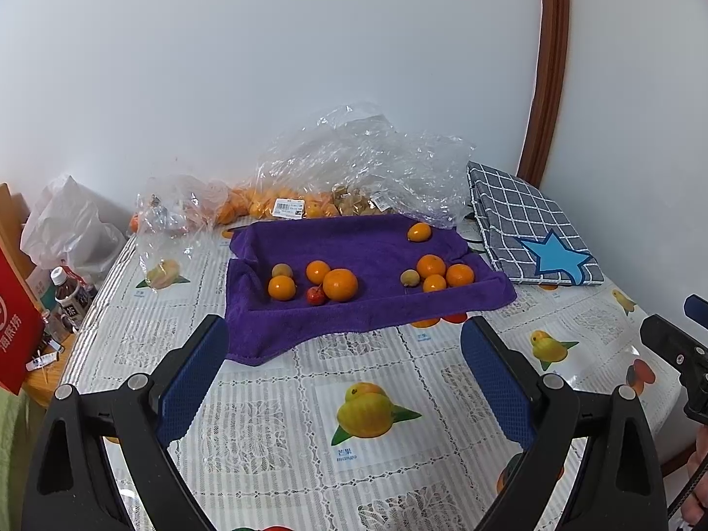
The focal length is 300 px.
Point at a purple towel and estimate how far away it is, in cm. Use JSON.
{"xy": [367, 245], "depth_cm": 49.3}
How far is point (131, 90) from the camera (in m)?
0.447
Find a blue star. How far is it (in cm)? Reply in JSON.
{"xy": [552, 256], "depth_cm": 45.1}
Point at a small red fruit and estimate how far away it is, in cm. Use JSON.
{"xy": [316, 296], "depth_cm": 36.0}
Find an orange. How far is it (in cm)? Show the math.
Location: (340, 284)
Edges: (322, 285), (357, 285)
Apparent span = 357 - 322 = 35 px
Actual span: about 4.3 cm
Depth = focal length * actual span / apparent span = 300 * 4.3 / 35 = 36.9 cm
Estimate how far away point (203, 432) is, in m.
0.209
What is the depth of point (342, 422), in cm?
23.6
